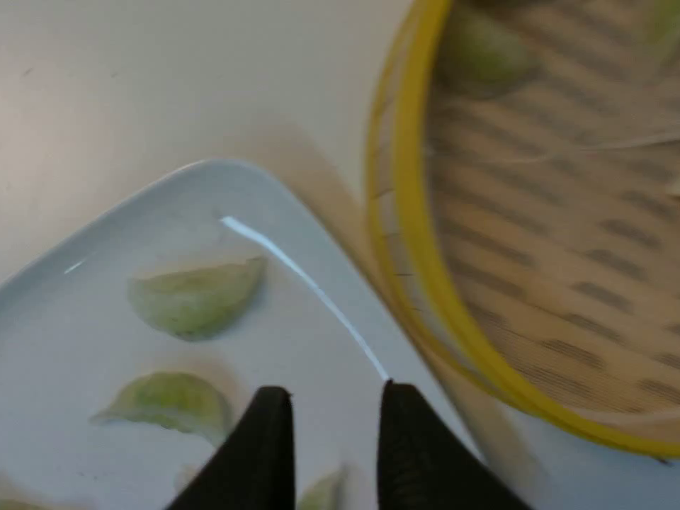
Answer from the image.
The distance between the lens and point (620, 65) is 28.8 centimetres.
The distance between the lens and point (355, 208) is 30.5 centimetres.
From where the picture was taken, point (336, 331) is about 30.0 centimetres away.
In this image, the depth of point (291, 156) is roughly 30.0 centimetres.
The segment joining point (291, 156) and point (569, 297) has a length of 14.2 centimetres.
